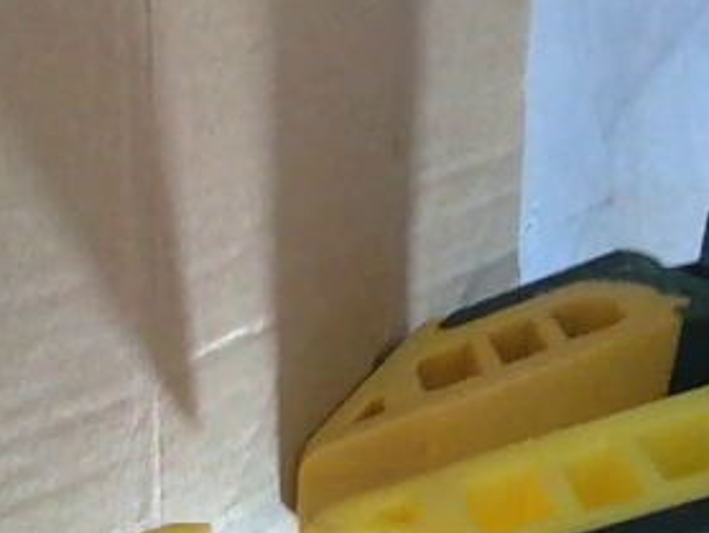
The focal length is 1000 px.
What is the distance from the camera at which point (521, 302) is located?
0.577ft

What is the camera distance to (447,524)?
0.437 ft

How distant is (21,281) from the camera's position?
4.53 inches

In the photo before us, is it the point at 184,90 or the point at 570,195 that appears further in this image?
the point at 570,195

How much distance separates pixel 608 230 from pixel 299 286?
0.111m

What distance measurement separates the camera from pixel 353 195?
0.161 m

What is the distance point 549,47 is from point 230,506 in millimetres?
109

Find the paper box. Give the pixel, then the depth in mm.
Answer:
[11, 95], 108 mm

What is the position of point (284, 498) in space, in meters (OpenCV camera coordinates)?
(-0.012, 0.037, 0.165)

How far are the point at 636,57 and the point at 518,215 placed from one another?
55mm

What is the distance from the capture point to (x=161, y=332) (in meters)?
0.134

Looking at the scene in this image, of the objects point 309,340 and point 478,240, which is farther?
point 478,240

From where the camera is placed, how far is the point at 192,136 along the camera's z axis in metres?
0.130

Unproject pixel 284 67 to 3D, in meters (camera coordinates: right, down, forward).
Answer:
(-0.010, -0.028, 0.142)

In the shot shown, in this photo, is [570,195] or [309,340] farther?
[570,195]

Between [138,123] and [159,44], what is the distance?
0.010 metres

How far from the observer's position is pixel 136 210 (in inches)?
4.95

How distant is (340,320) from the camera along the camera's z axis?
0.166 meters
